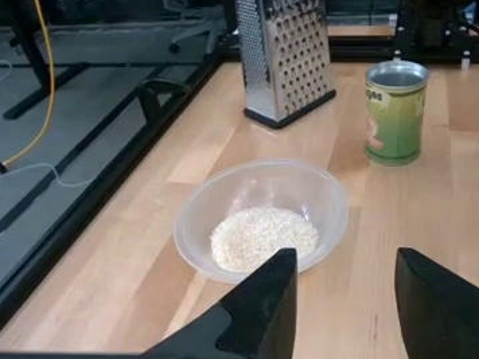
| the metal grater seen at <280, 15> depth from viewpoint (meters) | 0.526 |
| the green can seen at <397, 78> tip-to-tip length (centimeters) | 11.7 |
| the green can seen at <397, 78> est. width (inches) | 2.3 |
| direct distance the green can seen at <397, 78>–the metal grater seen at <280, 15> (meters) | 0.165 |
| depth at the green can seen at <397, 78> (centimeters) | 48.1 |
